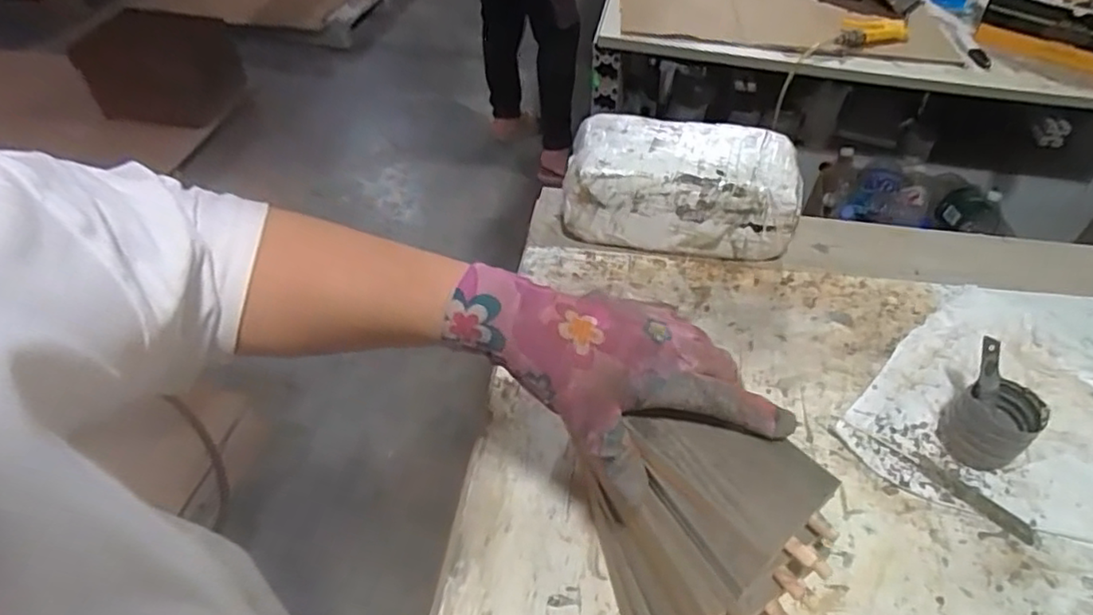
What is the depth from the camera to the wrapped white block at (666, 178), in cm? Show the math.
Edge pixels: (564, 178), (802, 201)
Actual size across the line of sight ≈ 26.6 cm
Apparent size = √((802 - 564)² + (201 - 178)²) = 239 px
Focal length ≈ 630 px
Distance = focal length · actual size / apparent size = 630 · 26.6 / 239 = 70.1 cm
